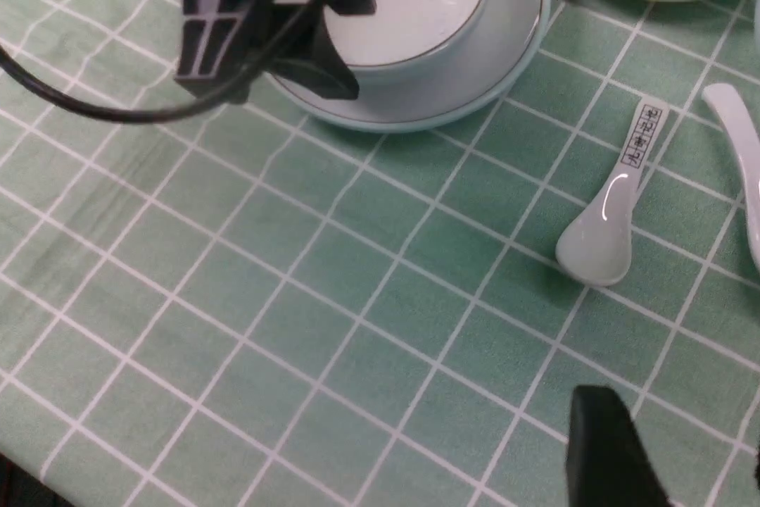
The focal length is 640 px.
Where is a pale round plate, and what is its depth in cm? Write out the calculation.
Pixel: (412, 104)
Edge pixels: (318, 117), (544, 32)
Size in the image = sqrt((544 - 318)^2 + (117 - 32)^2) = 241 px
Physical size ≈ 14.0 cm
Distance = focal length * physical size / size in the image = 640 * 14.0 / 241 = 37.2 cm
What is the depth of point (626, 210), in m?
0.346
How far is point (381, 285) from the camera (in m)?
0.346
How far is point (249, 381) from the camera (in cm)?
33.1
